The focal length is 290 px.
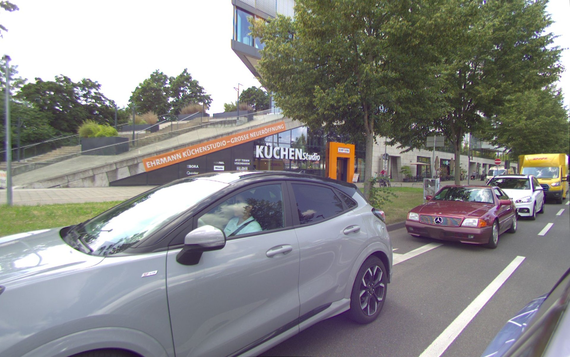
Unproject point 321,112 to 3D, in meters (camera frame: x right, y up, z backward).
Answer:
(1.31, 1.94, -9.57)

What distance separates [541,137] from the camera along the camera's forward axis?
28.0 metres

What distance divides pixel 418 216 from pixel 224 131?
60.0 ft

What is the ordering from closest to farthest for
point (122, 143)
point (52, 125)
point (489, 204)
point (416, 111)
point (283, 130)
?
point (489, 204)
point (416, 111)
point (122, 143)
point (283, 130)
point (52, 125)

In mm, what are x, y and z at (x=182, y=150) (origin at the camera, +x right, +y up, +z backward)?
(-6704, 1577, -19918)

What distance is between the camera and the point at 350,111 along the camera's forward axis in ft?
32.3

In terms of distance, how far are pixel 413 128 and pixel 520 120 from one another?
21877mm

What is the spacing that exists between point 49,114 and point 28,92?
3176mm

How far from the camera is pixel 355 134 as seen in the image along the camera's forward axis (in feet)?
36.2

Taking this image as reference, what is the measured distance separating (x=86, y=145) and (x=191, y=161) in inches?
307

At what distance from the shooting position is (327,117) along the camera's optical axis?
10121 mm

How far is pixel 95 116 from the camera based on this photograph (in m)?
44.2

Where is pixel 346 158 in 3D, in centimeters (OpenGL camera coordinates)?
(708, 176, -3174)

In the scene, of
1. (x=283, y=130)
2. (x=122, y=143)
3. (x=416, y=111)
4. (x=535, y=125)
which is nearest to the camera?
(x=416, y=111)

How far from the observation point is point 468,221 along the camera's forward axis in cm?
619

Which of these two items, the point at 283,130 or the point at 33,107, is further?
the point at 33,107

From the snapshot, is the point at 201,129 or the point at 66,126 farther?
the point at 66,126

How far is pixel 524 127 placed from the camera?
91.4ft

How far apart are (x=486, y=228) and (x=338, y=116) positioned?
22.5 feet

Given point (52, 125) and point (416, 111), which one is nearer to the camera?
point (416, 111)

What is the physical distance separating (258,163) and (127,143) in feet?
74.8

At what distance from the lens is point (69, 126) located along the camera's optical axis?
37594mm

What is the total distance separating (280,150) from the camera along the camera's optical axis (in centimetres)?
2540
